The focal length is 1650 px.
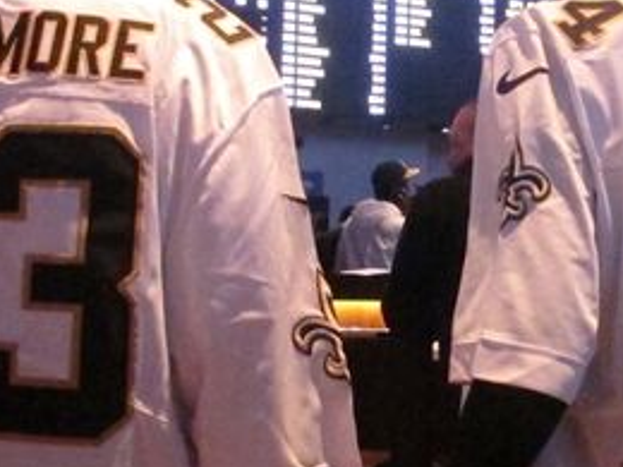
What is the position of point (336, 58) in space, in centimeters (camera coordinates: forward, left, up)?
(823, -12, 87)

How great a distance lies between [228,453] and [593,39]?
1.57 ft

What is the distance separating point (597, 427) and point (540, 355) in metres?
0.11

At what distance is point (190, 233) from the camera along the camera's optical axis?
142 centimetres

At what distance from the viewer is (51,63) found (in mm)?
1440

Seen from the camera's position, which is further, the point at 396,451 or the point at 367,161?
the point at 367,161

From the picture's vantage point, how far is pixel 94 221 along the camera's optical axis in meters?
1.42

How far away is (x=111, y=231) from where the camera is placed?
1418 mm

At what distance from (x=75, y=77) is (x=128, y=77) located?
0.04m

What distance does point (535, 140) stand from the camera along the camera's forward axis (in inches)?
56.1

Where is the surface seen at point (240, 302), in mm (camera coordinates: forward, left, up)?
(1406, 58, -57)

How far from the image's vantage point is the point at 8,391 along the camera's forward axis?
1.42 meters

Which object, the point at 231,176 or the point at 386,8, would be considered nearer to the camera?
the point at 231,176

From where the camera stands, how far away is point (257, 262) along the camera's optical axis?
1.42m

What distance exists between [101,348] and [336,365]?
20cm

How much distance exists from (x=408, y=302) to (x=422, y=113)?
186 inches

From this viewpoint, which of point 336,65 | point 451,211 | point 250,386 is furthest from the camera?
point 336,65

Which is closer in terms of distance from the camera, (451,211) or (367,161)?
(451,211)

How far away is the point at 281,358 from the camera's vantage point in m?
1.40

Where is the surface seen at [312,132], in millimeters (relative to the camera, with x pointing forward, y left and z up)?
(8889, -7, 538)

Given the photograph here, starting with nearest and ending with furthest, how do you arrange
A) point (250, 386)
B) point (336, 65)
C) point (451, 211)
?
1. point (250, 386)
2. point (451, 211)
3. point (336, 65)

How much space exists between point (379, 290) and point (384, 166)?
6.50ft

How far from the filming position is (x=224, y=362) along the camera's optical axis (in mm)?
1400
